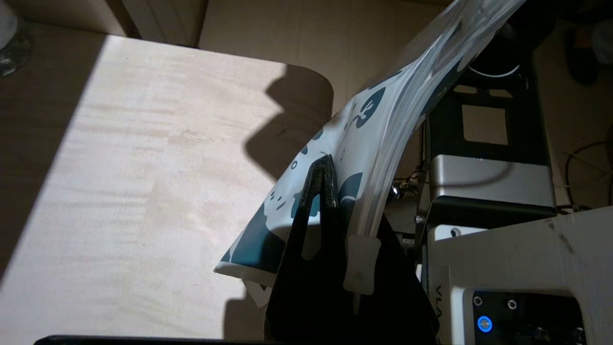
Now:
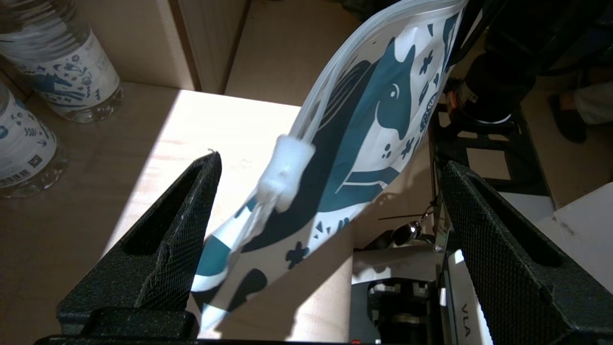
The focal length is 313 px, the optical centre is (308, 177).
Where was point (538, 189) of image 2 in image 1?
[537, 158]
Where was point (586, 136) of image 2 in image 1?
[597, 77]
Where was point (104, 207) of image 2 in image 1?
[14, 192]
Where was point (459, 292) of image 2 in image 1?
[435, 273]
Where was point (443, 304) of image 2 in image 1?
[418, 278]
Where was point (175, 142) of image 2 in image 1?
[102, 107]
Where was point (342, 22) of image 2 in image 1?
out of view
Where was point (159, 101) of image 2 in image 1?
[81, 50]
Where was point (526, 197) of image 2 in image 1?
[522, 167]
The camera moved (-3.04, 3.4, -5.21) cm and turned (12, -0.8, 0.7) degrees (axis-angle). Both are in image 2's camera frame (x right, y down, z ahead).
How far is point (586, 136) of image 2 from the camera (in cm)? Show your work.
In image 1: (597, 77)
Lens distortion: small
Without the rotation = (597, 77) rotated by (-12, 0.8, -0.7) degrees = (591, 141)
Disparity in x = 591 - 586 = 5 px, too small to triangulate
Estimated depth ≈ 143.1 cm
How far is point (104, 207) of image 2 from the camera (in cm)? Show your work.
In image 1: (14, 192)
Lens distortion: small
Without the rotation = (14, 192) rotated by (-12, 0.8, -0.7) degrees = (13, 262)
Disparity in x = 13 - 104 = -91 px
Pixels from centre = 13 - 308 = -295 px
Depth = (focal length × move right - pixels from centre × move ahead) / disparity = (313 × (-3.04) - (-295) × (-5.21)) / (-91) = (-951.52 - 1536.95) / (-91) = -2488.47 / (-91) = 27.3 cm
